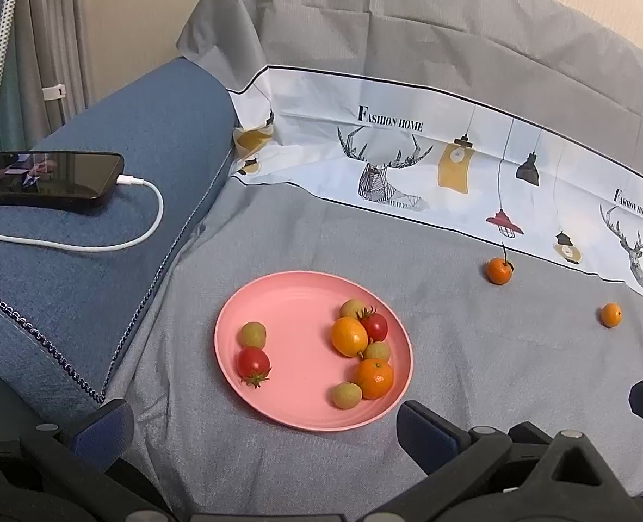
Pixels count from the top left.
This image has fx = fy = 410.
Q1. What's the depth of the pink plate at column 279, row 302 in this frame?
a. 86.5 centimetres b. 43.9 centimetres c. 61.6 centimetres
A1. b

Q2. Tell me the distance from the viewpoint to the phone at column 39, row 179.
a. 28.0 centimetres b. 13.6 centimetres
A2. a

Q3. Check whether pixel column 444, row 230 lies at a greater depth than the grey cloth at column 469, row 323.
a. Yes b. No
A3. a

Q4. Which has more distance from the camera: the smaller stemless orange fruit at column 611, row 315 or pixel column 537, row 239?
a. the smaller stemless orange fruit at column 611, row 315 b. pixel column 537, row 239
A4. b

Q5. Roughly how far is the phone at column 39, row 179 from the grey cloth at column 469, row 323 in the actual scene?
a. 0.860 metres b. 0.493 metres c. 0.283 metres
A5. b

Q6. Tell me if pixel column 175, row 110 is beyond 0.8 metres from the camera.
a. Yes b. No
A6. b

